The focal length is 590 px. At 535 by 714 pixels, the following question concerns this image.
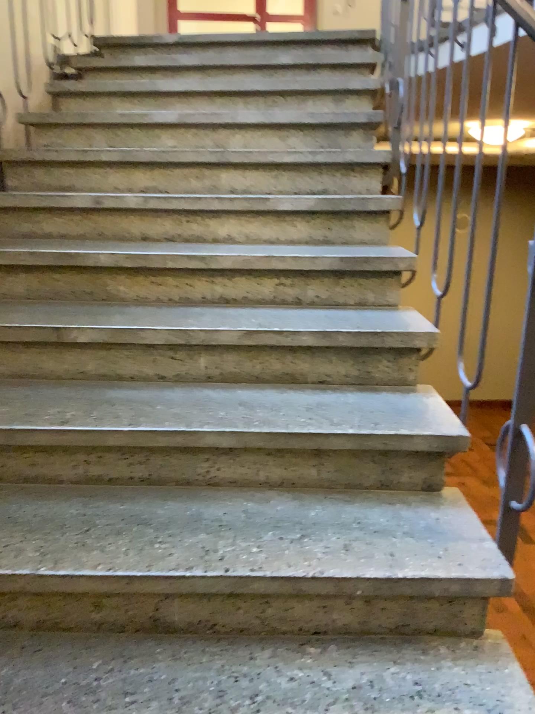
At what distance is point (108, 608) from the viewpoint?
3.90ft

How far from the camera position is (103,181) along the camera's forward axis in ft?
7.72

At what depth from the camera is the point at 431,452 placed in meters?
1.37

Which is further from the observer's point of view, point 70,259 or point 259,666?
point 70,259

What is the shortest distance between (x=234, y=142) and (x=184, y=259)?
0.79 m

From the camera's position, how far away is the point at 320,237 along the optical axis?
82.8 inches

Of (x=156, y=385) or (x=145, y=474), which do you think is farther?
(x=156, y=385)

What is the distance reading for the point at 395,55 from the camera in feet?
6.66

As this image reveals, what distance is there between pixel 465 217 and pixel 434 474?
0.61m

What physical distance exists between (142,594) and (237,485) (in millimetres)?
351

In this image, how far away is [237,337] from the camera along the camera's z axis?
163 centimetres

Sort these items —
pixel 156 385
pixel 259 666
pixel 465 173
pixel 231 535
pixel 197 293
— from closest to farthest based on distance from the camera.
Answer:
pixel 259 666 < pixel 231 535 < pixel 465 173 < pixel 156 385 < pixel 197 293

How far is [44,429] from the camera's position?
140cm

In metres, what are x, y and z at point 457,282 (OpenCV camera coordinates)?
(0.46, -0.16, 1.44)

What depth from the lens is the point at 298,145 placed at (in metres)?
2.51

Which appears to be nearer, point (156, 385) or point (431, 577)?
point (431, 577)

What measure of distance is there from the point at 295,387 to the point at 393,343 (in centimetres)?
29

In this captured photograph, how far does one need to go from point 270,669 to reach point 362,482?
48 cm

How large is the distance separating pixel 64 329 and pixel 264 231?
83cm

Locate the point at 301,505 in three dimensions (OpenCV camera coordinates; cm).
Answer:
(8, 36, 137)

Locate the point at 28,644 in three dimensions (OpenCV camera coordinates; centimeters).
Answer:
(-47, 58, 117)

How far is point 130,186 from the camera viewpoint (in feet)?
7.64

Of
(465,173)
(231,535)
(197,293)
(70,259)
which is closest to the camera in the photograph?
(231,535)
